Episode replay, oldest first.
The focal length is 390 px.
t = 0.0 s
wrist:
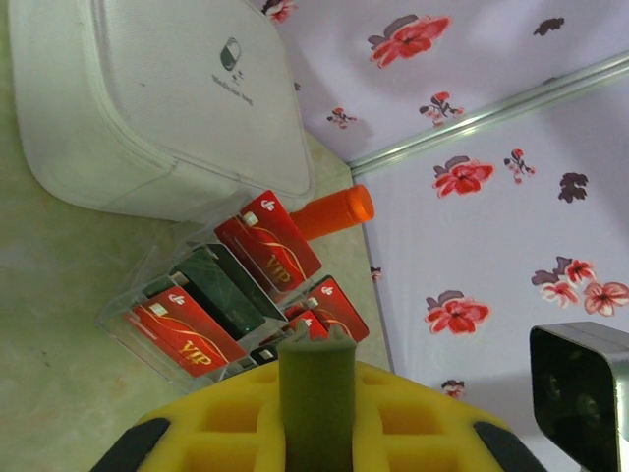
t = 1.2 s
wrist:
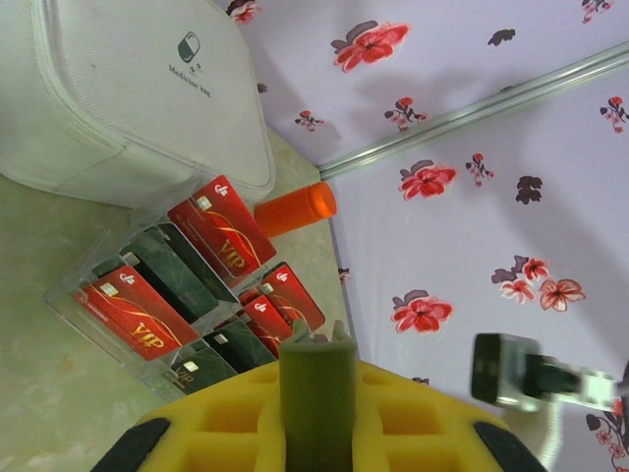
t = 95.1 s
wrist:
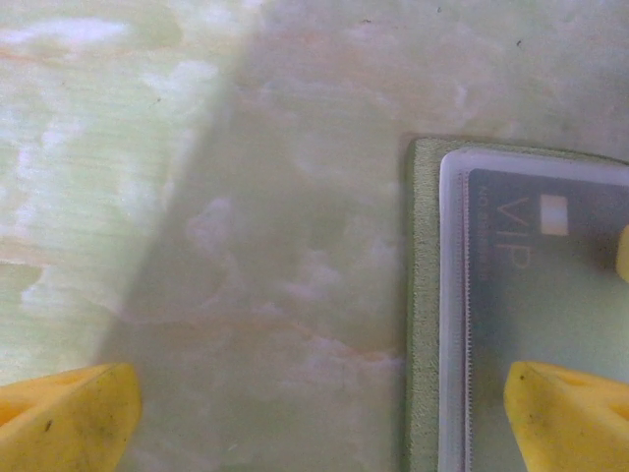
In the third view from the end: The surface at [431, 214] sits 31.6 inches from the camera.
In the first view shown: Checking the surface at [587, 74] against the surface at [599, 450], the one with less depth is the surface at [599, 450].
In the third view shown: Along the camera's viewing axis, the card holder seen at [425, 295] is 4.3 inches out.
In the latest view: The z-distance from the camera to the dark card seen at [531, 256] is 4.2 inches.
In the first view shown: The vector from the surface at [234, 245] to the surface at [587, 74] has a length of 29.2 inches.
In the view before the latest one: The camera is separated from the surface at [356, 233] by 33.9 inches.
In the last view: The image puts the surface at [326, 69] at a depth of 4.4 inches.
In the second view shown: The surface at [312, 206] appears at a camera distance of 20.6 inches.
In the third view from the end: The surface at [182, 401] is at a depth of 2.7 inches.
